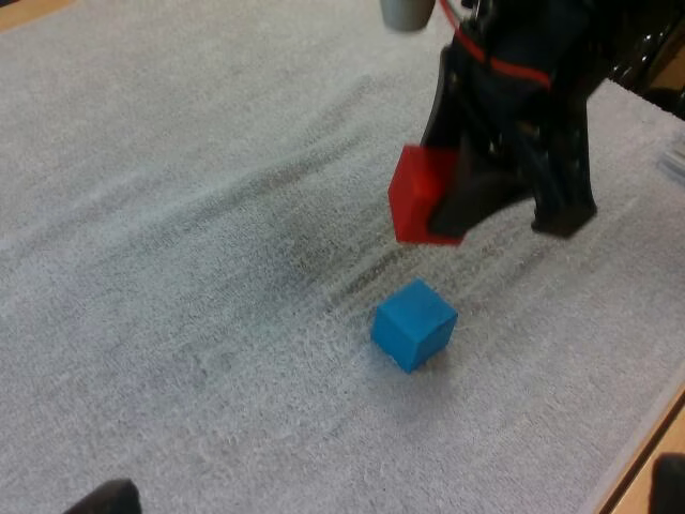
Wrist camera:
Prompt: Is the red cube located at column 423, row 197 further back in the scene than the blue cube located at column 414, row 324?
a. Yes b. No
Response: b.

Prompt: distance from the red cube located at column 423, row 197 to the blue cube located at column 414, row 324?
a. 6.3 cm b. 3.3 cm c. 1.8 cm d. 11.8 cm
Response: d.

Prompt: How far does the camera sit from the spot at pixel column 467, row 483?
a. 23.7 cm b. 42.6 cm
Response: b.

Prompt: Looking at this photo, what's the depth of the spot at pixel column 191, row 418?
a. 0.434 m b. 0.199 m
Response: a.

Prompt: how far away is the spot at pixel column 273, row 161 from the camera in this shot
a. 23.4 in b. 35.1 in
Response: a.

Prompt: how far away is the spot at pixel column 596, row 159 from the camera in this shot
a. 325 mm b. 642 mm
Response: b.

